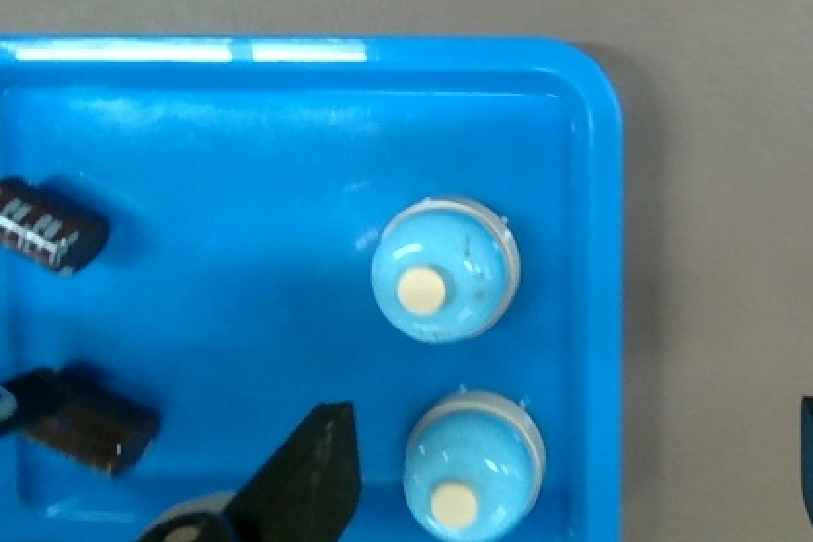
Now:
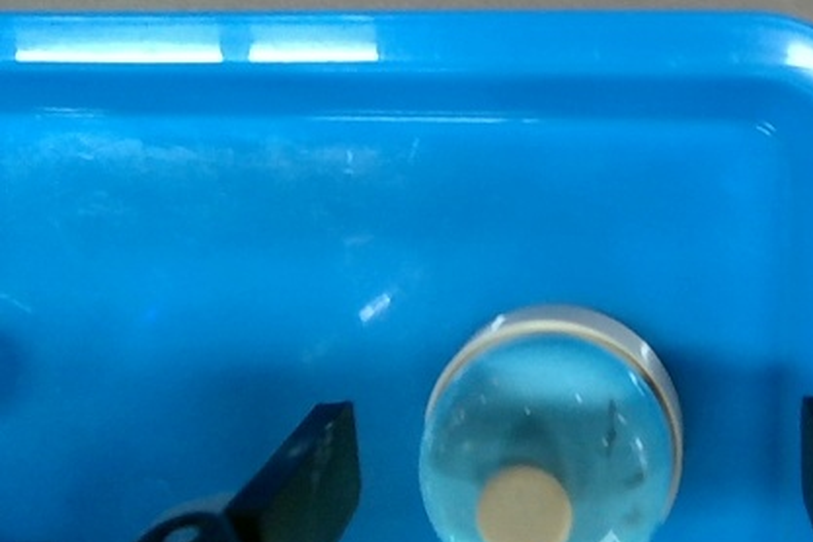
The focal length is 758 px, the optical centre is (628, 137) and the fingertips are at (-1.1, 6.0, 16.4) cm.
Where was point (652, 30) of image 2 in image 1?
[488, 47]
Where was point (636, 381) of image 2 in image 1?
[485, 230]
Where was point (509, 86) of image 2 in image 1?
[419, 76]
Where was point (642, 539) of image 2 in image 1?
[487, 311]
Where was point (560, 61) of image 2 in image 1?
[441, 64]
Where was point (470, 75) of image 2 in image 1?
[395, 71]
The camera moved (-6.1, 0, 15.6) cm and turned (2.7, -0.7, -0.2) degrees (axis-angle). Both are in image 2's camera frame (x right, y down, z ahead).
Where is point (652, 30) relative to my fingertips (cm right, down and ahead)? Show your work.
Same point in image 1: (488, 47)
Lens distortion: small
Without the rotation = (488, 47) rotated by (-2.7, 0.7, 0.2) degrees = (498, 83)
Disparity in x = 498 - 652 = -154 px
Pixels from centre = 498 - 628 = -130 px
Depth = (focal length * move right - pixels from centre * move ahead) / disparity = (758 * (-6.1) - (-130) * 15.6) / (-154) = (-4623.8 - (-2028)) / (-154) = -2595.8 / (-154) = 16.9 cm
Right of the camera = (x - centre x) * depth / focal length = (652 - 628) * 16.9 / 758 = 0.5 cm
Down from the camera = (y - centre y) * depth / focal length = (30 - 137) * 16.9 / 758 = -2.4 cm
From the fingertips = (right, down, depth) - fingertips = (0.5, -2.4, 16.9) - (-1.1, 6.0, 16.4) = (1.6, -8.4, 0.5) cm
Between the fingers? no
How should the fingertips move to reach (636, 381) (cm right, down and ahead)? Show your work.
Same point in image 1: (485, 230)
Lens distortion: small
Without the rotation = (485, 230) rotated by (-2.7, 0.7, 0.2) degrees = (493, 266)
Disparity in x = 493 - 636 = -143 px
Pixels from centre = 493 - 628 = -135 px
Depth = (focal length * move right - pixels from centre * move ahead) / disparity = (758 * (-6.1) - (-135) * 15.6) / (-143) = (-4623.8 - (-2106)) / (-143) = -2517.8 / (-143) = 17.6 cm
Right of the camera = (x - centre x) * depth / focal length = (636 - 628) * 17.6 / 758 = 0.2 cm
Down from the camera = (y - centre y) * depth / focal length = (381 - 137) * 17.6 / 758 = 5.7 cm
From the fingertips = (right, down, depth) - fingertips = (0.2, 5.7, 17.6) - (-1.1, 6.0, 16.4) = (1.3, -0.3, 1.2) cm
Between the fingers? maybe
